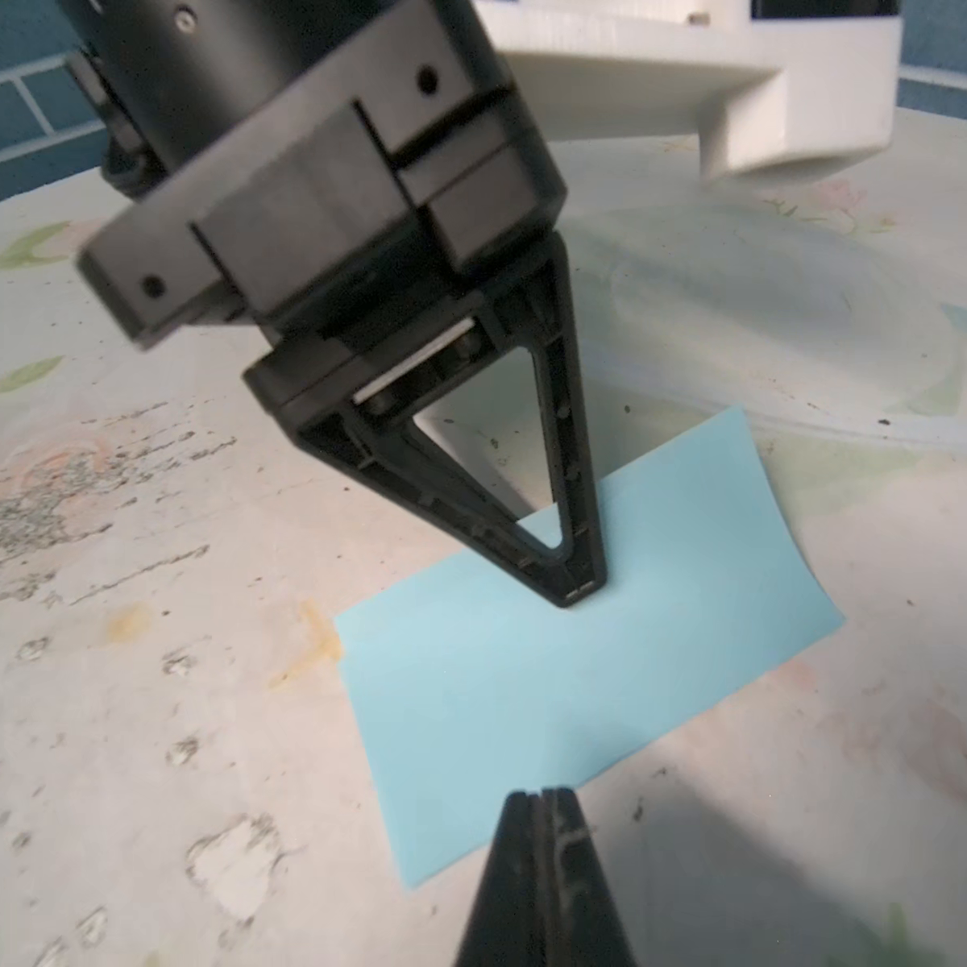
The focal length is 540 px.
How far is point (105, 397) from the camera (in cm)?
22.7
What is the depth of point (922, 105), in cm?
35.3
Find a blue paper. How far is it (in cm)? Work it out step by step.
Position in the image: (506, 693)
Opposite edges: (367, 754), (789, 532)
Apparent size = √((789 - 367)² + (754 - 532)²) = 477 px
True size ≈ 12.4 cm
Distance from the camera = focal length × true size / apparent size = 540 × 12.4 / 477 = 14.0 cm
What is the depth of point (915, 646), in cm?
13.6
